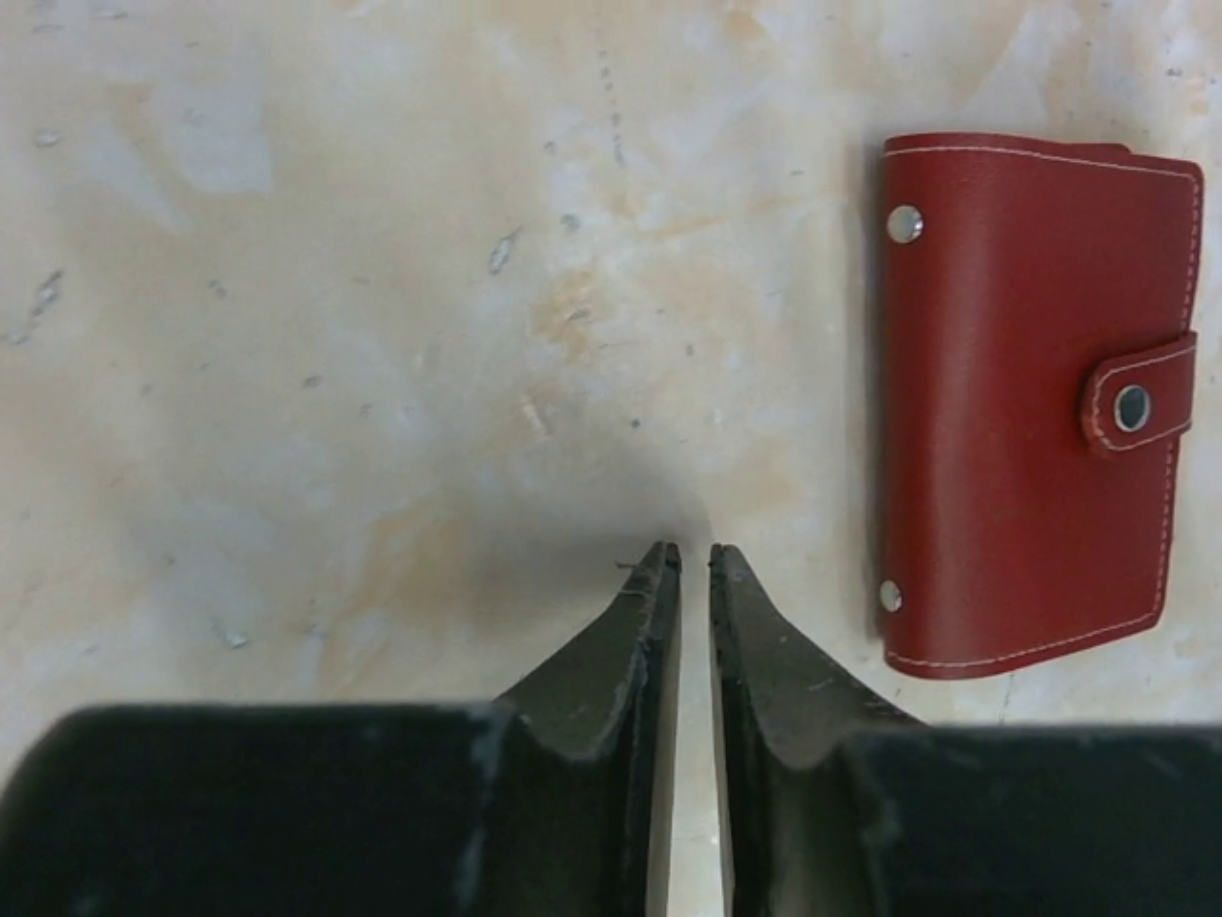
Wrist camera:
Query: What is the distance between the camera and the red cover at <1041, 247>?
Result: 15.8 cm
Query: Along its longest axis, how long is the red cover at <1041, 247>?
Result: 10.5 cm
